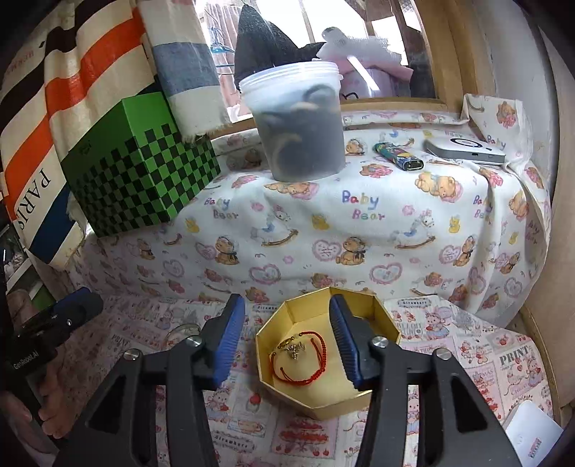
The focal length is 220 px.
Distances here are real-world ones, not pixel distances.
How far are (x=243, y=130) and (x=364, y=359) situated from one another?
30.8cm

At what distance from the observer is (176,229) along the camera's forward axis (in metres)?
0.23

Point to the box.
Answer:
(323, 402)

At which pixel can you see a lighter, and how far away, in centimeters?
(397, 156), 17.9 centimeters

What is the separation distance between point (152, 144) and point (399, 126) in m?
0.28

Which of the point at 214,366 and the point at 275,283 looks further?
the point at 275,283

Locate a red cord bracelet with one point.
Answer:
(302, 363)

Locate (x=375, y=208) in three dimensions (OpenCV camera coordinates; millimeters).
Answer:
(72, -28, 170)

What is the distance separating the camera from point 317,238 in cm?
20.7

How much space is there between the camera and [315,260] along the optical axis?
0.22 m

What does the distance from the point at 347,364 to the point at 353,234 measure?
134 millimetres

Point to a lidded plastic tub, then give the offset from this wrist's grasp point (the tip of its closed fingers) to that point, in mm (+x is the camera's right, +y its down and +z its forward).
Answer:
(298, 122), offset (8, -135, 33)

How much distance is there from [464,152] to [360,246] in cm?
15.3

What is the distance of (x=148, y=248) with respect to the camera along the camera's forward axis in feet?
0.84

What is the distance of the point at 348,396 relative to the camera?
0.491 ft

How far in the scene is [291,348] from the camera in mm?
205

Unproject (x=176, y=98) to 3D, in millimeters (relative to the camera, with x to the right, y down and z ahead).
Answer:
(-112, -145, 167)

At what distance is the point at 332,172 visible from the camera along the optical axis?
191 millimetres

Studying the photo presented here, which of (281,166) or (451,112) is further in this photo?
(451,112)

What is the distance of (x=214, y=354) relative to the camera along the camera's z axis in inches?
2.69

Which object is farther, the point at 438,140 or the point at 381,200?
the point at 438,140
